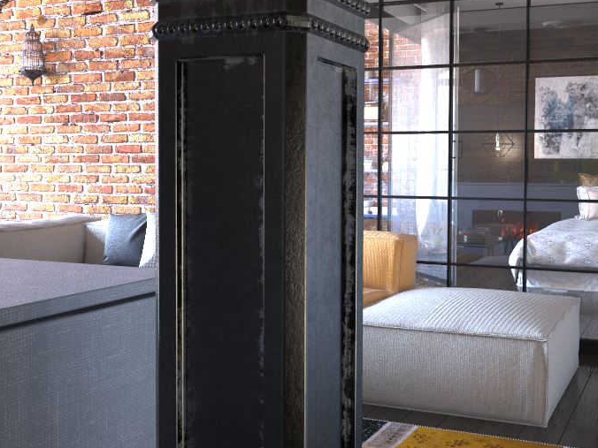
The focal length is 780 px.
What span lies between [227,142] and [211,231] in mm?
78

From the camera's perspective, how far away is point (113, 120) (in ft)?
17.0

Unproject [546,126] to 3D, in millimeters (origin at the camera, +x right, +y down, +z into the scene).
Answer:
(1331, -523, 4126)

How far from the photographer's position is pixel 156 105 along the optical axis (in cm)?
70

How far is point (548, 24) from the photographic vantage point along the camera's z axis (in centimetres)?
409

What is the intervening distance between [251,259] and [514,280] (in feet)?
12.5

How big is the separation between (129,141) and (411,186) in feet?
6.17

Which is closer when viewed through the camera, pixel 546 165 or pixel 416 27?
pixel 546 165

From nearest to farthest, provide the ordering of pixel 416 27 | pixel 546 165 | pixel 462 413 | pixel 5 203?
pixel 462 413
pixel 546 165
pixel 416 27
pixel 5 203

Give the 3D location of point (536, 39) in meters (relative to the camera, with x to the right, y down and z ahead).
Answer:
(1.28, -1.00, 4.12)

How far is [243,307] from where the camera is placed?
68cm

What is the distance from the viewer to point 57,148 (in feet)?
17.7

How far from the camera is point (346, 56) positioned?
2.33ft

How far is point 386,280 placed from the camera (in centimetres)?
400

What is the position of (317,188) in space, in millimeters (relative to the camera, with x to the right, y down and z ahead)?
(16, -31, 685)

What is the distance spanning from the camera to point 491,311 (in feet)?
10.6

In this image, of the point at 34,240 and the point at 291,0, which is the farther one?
the point at 34,240

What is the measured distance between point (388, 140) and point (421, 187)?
1.13 feet

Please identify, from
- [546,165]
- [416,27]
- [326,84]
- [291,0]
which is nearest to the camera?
[291,0]

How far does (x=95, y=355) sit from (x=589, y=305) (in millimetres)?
3639

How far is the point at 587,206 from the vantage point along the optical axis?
4056 millimetres

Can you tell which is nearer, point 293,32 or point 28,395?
point 293,32

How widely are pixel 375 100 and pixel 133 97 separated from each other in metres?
1.60
